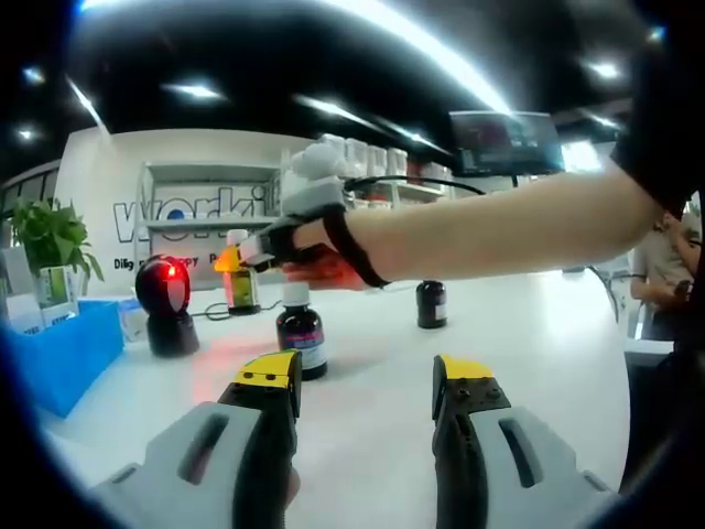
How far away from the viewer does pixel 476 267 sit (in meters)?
0.172

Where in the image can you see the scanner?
[165,292]

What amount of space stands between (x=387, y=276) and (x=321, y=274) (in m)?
0.087

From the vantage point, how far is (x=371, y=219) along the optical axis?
19.4 centimetres

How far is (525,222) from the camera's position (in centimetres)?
14.0

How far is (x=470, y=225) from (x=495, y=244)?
0.024m

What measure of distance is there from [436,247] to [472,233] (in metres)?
0.031

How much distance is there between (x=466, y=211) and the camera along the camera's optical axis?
0.166 m

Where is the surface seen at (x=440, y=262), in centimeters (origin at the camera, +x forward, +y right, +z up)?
(18.0, 6.6, 0.1)

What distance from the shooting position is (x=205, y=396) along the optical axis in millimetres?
162

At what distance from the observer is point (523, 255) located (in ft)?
0.488

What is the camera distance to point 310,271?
0.260 meters

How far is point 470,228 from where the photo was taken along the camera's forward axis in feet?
0.535

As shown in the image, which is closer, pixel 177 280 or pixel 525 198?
pixel 525 198

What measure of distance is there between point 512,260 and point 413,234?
0.086 meters

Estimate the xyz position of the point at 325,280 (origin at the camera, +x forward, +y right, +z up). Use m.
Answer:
(0.259, -0.036, -0.018)

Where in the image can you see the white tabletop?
[518, 331]

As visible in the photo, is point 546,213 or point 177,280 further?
point 177,280
